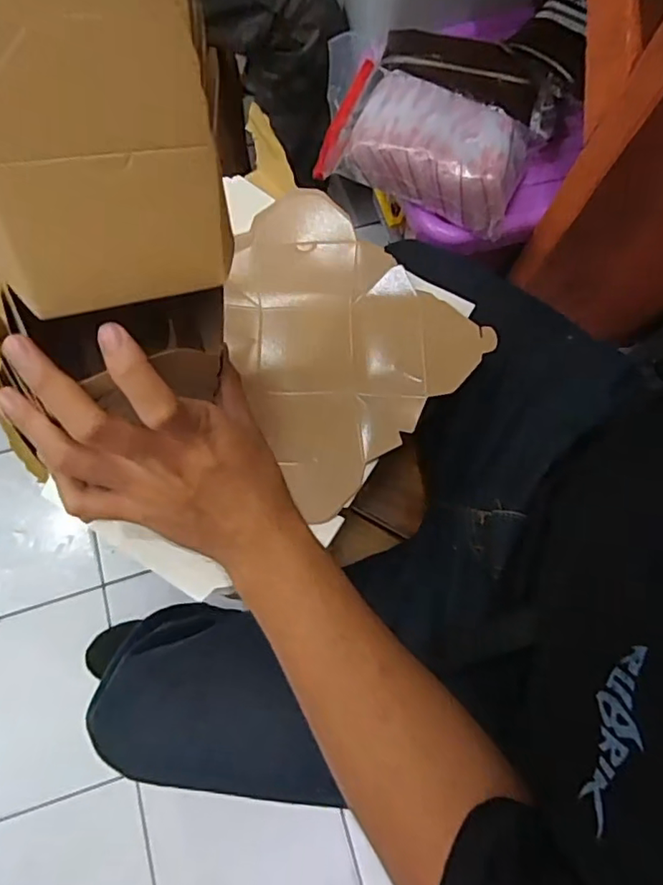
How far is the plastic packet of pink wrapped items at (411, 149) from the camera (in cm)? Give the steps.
Edge pixels: (336, 114), (519, 183)
Real size ~ 23.9 cm
Size in pixels = sqrt((519 - 336)**2 + (183 - 114)**2) = 196 px
Focal length ~ 570 px
Depth = focal length * real size / size in pixels = 570 * 23.9 / 196 = 69.5 cm
